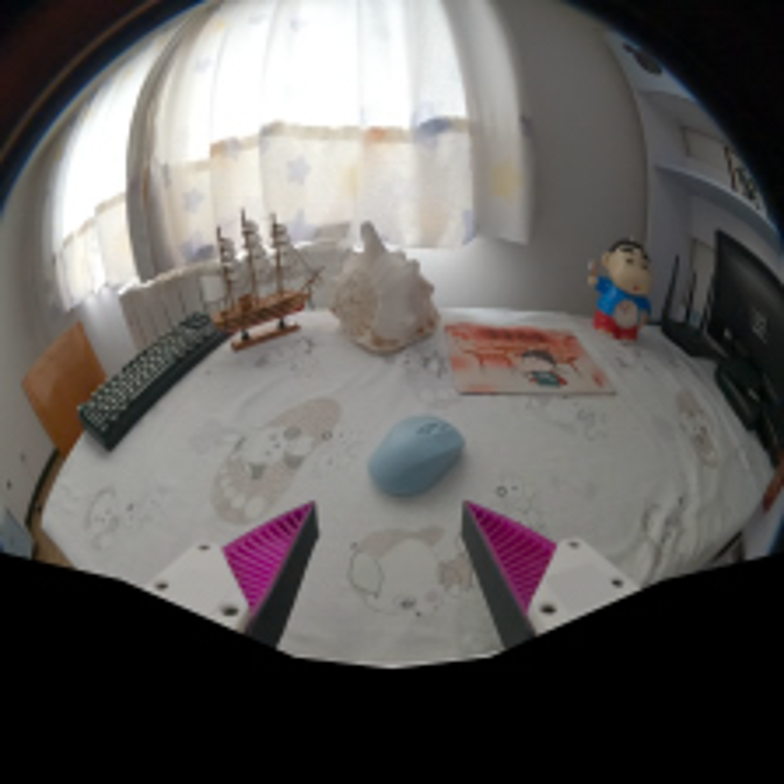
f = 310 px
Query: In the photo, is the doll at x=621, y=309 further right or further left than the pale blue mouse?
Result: Right
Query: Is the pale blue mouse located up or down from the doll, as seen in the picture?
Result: Down
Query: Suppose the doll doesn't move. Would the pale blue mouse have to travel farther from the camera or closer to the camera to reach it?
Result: Farther
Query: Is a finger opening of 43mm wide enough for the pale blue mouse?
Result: No
